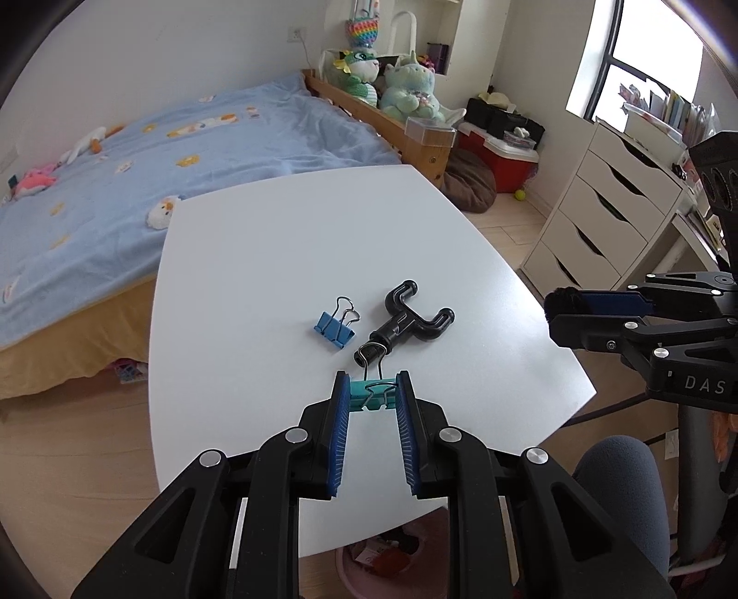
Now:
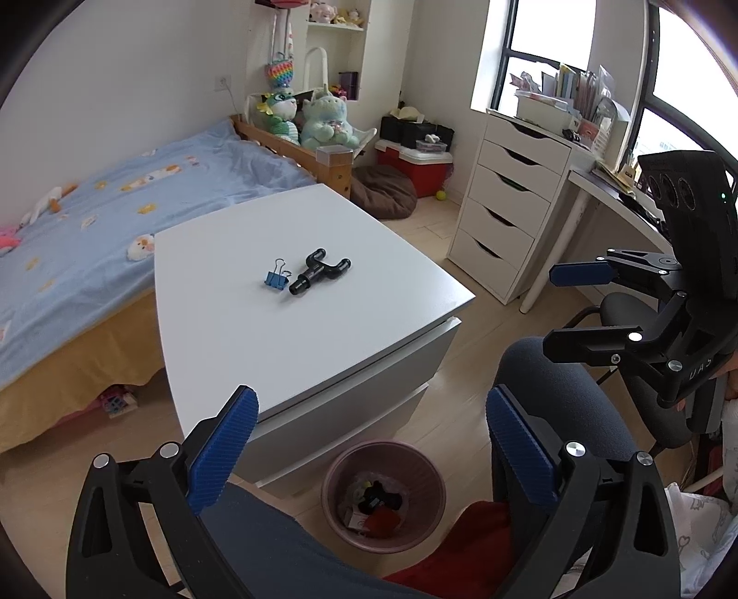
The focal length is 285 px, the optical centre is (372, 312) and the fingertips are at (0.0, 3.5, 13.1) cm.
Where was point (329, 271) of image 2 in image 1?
[420, 329]
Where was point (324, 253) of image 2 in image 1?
[414, 290]
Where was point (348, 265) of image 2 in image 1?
[450, 320]
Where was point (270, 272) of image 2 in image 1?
[325, 314]
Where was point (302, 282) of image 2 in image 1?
[377, 348]
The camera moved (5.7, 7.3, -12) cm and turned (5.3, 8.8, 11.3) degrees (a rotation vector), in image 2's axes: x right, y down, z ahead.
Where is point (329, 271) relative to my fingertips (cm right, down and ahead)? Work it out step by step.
In image 1: (420, 329)
Lens distortion: small
With the camera's turn undone = (420, 329) rotated by (-5.3, -8.8, -11.3) degrees = (381, 350)
Disparity in y = 350 - 271 = 79 px
Pixels from centre = 350 - 312 = 38 px
Depth = (focal length * move down - pixels from centre * move ahead) / disparity = (285 * 7.3 - 38 * (-12)) / 79 = (2080.5 - (-456)) / 79 = 2536.5 / 79 = 32.1 cm
Right of the camera ~ -5.0 cm
Down from the camera ~ -4.7 cm
Offset = (right, down, depth) - fingertips = (-5.0, -4.7, 32.1) - (0.0, 3.5, 13.1) = (-5.0, -8.2, 19.0) cm
If I closed now, would that point be between the fingertips? no
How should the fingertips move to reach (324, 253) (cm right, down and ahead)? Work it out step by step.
In image 1: (414, 290)
Lens distortion: small
With the camera's turn undone = (414, 290) rotated by (-5.3, -8.8, -11.3) degrees = (368, 313)
Disparity in y = 313 - 253 = 60 px
Pixels from centre = 313 - 312 = 1 px
Depth = (focal length * move down - pixels from centre * move ahead) / disparity = (285 * 7.3 - 1 * (-12)) / 60 = (2080.5 - (-12)) / 60 = 2092.5 / 60 = 34.9 cm
Right of the camera ~ -6.0 cm
Down from the camera ~ -7.4 cm
Offset = (right, down, depth) - fingertips = (-6.0, -7.4, 34.9) - (0.0, 3.5, 13.1) = (-6.0, -10.9, 21.8) cm
If I closed now, would that point be between the fingertips? no
